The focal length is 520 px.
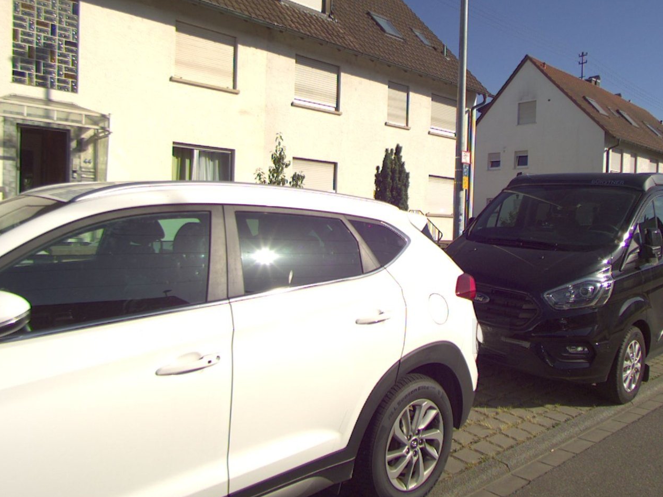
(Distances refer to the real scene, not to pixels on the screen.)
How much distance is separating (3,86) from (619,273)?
10.5 metres

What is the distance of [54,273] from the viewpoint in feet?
9.96

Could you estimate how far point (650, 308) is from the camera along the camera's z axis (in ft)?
15.4

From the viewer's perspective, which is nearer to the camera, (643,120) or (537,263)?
(537,263)

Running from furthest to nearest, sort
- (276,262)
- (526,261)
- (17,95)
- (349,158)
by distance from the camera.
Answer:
(349,158), (17,95), (526,261), (276,262)

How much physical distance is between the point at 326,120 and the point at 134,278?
1231 cm

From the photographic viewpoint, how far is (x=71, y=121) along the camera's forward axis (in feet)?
31.4

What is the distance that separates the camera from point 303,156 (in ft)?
46.4

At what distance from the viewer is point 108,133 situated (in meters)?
10.9

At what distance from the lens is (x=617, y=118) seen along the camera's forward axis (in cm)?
2827

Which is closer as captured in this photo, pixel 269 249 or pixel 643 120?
pixel 269 249

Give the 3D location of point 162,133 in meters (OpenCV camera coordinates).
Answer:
(-3.78, -2.48, 11.64)

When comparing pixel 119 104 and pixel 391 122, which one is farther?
pixel 391 122

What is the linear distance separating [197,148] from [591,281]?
9956 mm

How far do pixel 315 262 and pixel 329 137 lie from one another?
1236 centimetres

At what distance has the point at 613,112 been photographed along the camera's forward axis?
95.1 feet

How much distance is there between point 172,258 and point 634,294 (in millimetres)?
3912

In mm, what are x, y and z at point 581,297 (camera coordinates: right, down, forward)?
(2074, 389, 4305)

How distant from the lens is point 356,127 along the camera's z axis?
15247 mm

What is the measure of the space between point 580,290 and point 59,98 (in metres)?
10.0

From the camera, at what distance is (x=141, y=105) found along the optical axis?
445 inches

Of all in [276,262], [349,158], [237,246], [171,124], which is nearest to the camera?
[237,246]

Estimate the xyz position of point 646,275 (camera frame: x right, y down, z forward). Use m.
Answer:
(2.87, 0.23, 4.70)
